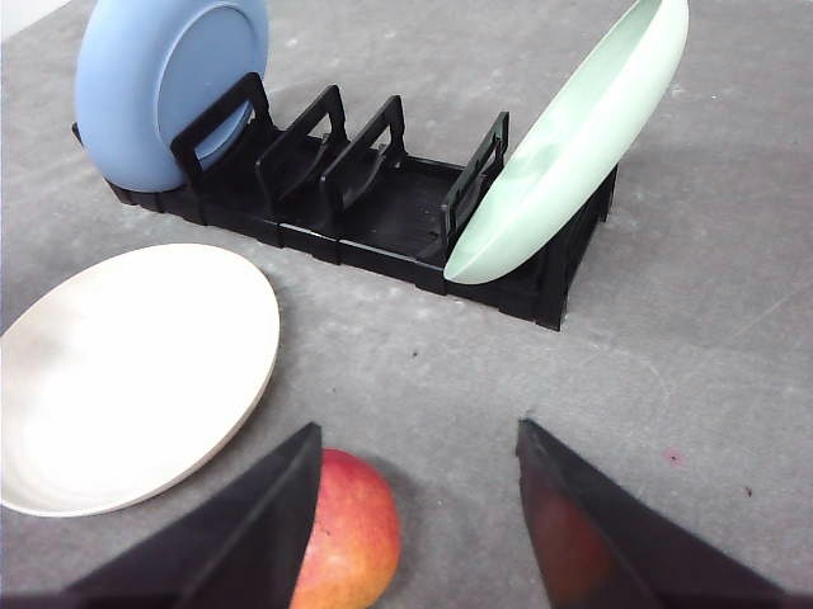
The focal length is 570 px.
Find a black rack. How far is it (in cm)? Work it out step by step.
Location: (382, 209)
Edge pixels: (340, 263), (389, 99)
Size in pixels = sqrt((389 - 340)**2 + (263 - 99)**2) = 171 px
True size ~ 12.3 cm
Distance = focal length * true size / size in pixels = 570 * 12.3 / 171 = 41.0 cm
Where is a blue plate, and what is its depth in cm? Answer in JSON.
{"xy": [159, 60], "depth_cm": 37.4}
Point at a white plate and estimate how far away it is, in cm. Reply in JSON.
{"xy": [140, 364], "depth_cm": 39.2}
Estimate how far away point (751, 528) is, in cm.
27.7
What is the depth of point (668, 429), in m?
0.31
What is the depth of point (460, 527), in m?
0.30
